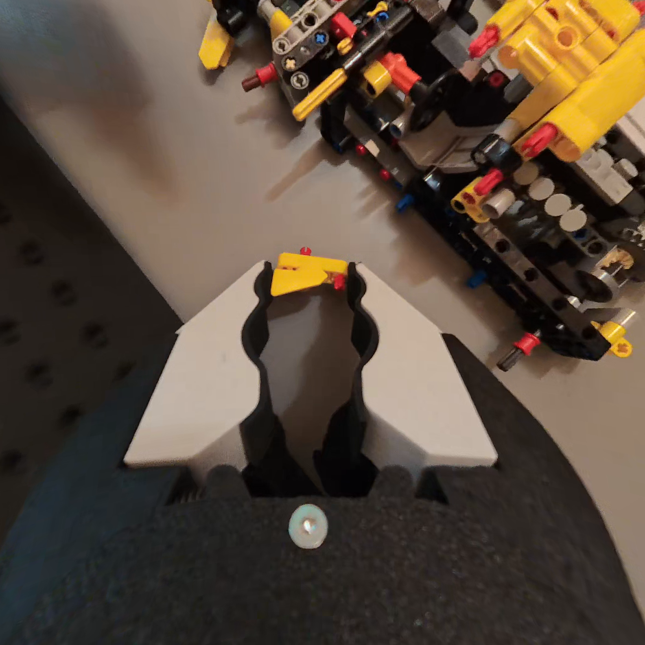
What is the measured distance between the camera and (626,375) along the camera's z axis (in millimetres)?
159

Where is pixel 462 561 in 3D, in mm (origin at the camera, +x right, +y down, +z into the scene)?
(20, 33, 49)

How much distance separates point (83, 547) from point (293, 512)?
33 millimetres

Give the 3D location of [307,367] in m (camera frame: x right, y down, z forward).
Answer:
(-0.007, 0.020, 0.154)

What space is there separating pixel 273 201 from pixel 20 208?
10.4 centimetres

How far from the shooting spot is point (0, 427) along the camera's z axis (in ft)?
0.40

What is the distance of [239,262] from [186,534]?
12.0 centimetres

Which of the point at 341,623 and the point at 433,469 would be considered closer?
the point at 341,623

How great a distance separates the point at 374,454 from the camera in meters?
0.07

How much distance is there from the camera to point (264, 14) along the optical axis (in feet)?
0.42

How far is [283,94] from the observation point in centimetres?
15.1

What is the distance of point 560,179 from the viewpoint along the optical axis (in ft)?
0.40

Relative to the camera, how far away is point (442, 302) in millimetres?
156

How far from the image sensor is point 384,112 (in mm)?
139

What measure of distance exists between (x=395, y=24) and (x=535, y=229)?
0.322 ft

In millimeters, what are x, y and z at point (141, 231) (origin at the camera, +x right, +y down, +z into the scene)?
(-85, -44, 150)

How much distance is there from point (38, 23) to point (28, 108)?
0.04 m

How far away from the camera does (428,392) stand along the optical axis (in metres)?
0.08

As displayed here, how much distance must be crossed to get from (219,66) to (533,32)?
0.13m
